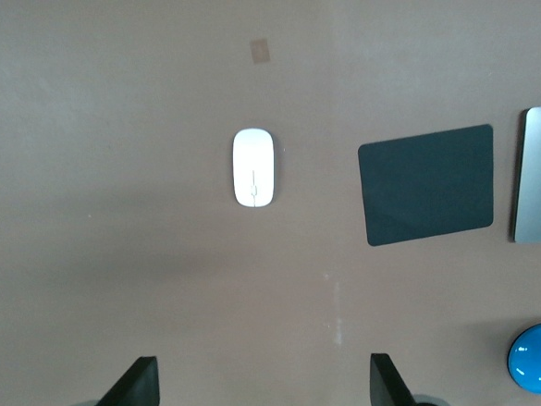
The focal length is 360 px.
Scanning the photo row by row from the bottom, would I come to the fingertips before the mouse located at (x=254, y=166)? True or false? true
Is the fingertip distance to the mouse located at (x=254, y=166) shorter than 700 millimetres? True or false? true
